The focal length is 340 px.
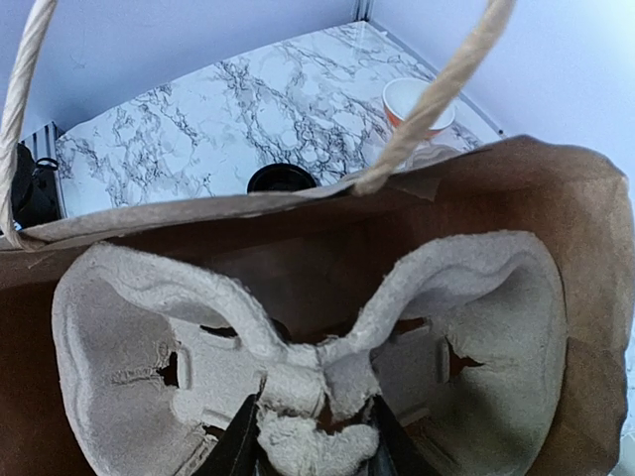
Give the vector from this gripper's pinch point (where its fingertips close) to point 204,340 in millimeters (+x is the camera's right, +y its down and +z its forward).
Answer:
(-40, -13, 24)

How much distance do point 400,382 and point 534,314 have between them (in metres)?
0.06

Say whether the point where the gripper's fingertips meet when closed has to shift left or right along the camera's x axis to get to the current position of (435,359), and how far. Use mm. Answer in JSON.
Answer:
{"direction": "right", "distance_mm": 48}

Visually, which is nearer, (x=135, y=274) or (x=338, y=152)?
(x=135, y=274)

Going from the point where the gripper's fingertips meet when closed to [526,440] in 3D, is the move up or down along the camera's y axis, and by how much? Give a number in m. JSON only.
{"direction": "down", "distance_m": 0.029}

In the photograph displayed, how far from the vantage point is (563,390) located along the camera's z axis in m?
0.10

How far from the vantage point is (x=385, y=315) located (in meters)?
0.07

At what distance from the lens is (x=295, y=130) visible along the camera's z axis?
51.0cm

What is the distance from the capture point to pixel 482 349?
4.68 inches

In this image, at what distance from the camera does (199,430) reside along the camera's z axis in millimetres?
117

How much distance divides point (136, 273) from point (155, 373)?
0.07 metres

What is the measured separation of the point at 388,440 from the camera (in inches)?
2.61

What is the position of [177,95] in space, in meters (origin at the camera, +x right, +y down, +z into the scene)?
(-0.233, -0.246, 0.539)

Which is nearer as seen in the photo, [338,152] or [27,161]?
[27,161]

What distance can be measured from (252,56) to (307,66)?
0.366 feet

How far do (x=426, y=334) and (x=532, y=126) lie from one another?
576mm

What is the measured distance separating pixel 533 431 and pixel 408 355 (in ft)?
0.21

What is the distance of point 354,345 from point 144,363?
3.80 inches

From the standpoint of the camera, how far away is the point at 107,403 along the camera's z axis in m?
0.10

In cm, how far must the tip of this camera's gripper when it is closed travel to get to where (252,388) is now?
2.7

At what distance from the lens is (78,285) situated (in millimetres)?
92

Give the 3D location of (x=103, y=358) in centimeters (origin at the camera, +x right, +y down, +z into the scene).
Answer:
(-7.6, 4.6, 10.5)

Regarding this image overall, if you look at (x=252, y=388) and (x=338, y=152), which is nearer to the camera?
(x=252, y=388)

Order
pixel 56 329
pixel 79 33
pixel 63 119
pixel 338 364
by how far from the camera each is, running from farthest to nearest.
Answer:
1. pixel 63 119
2. pixel 79 33
3. pixel 56 329
4. pixel 338 364

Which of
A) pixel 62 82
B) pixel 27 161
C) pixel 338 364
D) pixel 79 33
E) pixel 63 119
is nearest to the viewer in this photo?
pixel 338 364

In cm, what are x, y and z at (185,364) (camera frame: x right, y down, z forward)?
(-4.9, 5.0, 12.1)

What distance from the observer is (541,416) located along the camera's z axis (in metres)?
0.10
